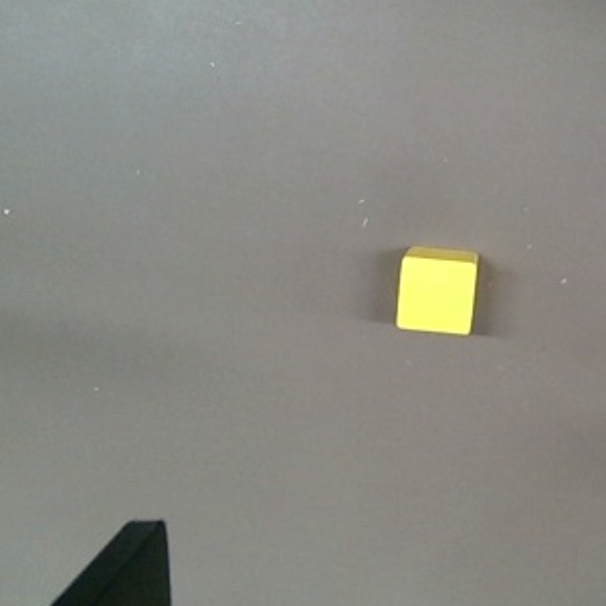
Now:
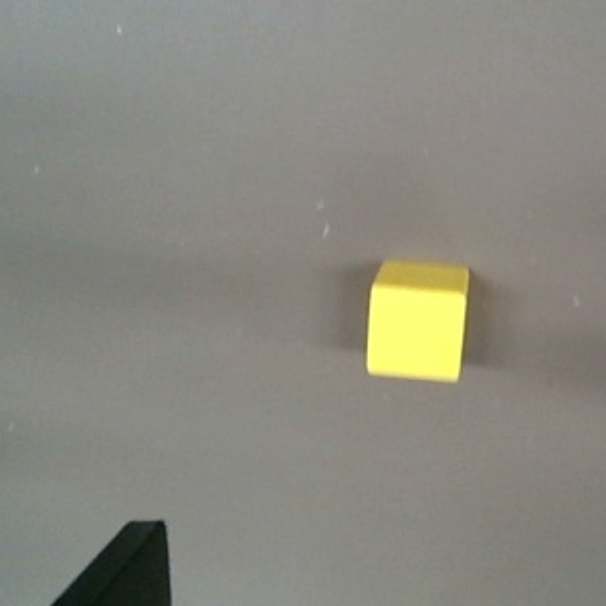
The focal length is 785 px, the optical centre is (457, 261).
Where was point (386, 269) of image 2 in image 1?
[413, 250]
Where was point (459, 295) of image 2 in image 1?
[471, 265]
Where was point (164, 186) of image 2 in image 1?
[238, 186]
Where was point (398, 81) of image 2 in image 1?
[425, 105]
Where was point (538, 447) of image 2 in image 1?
[534, 408]
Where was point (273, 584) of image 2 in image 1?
[307, 535]
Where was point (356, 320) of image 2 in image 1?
[387, 292]
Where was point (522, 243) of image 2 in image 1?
[520, 233]
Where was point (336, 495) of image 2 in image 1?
[364, 451]
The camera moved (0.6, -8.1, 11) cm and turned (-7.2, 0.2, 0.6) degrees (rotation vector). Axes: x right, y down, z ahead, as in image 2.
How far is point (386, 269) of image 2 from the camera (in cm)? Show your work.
Match in image 1: (413, 250)
Lens distortion: small
With the camera's turn undone = (413, 250) rotated by (7.2, -0.2, -0.6) degrees = (409, 151)
Parallax in y = 151 - 269 = -118 px
Pixels from centre = 151 - 261 = -110 px
Depth = (focal length * move down - pixels from centre * move ahead) / parallax = (785 * (-8.1) - (-110) * 11) / (-118) = (-6358.5 - (-1210)) / (-118) = -5148.5 / (-118) = 43.6 cm
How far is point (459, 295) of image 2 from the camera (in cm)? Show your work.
Match in image 1: (471, 265)
Lens distortion: small
With the camera's turn undone = (471, 265) rotated by (7.2, -0.2, -0.6) degrees = (468, 166)
Parallax in y = 166 - 295 = -129 px
Pixels from centre = 166 - 261 = -95 px
Depth = (focal length * move down - pixels from centre * move ahead) / parallax = (785 * (-8.1) - (-95) * 11) / (-129) = (-6358.5 - (-1045)) / (-129) = -5313.5 / (-129) = 41.2 cm
